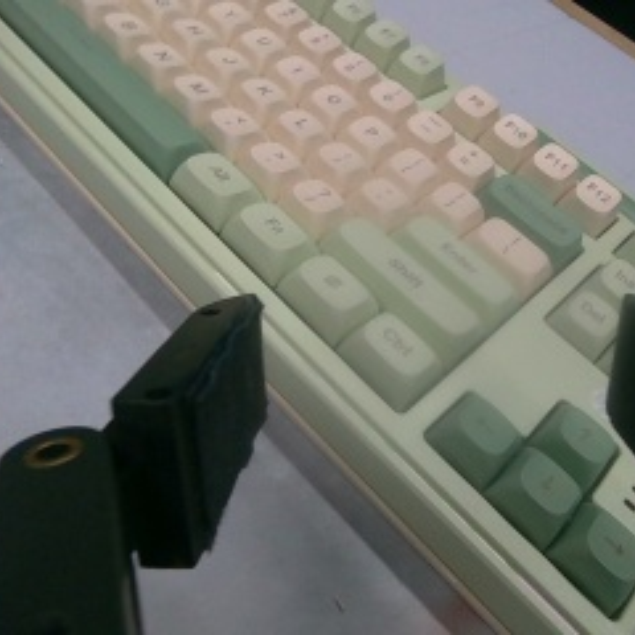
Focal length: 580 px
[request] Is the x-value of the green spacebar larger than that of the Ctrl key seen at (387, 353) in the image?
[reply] No
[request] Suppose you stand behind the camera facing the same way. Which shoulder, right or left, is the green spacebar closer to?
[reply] Left
